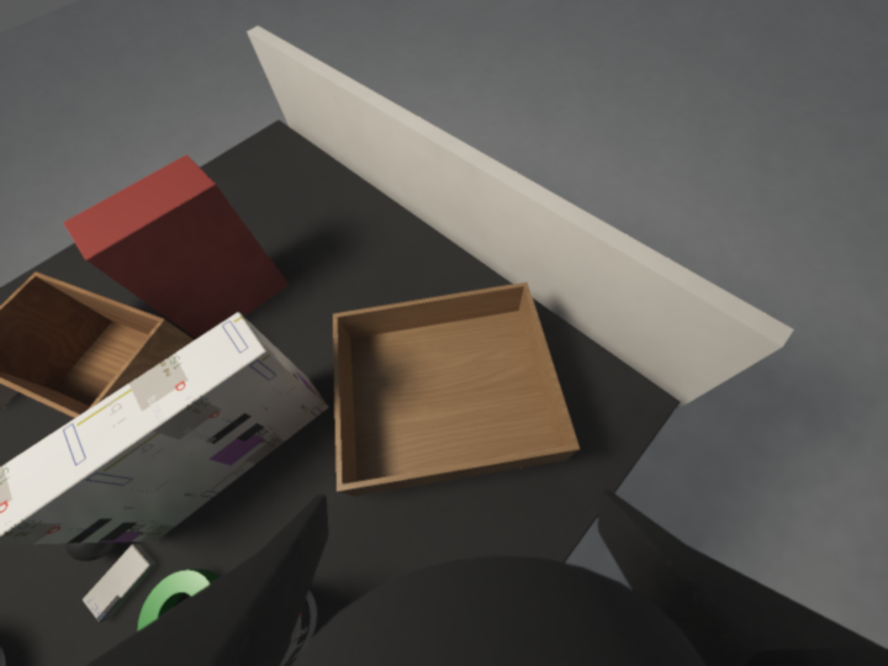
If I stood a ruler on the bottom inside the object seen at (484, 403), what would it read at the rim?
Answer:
0.052 m.
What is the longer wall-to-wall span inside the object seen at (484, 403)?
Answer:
0.202 m.
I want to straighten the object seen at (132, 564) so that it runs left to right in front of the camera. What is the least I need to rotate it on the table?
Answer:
55 deg.
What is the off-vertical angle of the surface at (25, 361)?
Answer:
0 deg.
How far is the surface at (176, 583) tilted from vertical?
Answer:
90 deg.
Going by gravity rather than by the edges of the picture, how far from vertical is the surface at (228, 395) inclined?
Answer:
0 deg.
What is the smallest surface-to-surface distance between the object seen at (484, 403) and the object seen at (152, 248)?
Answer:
0.118 m.
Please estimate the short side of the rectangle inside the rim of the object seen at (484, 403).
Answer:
0.169 m.
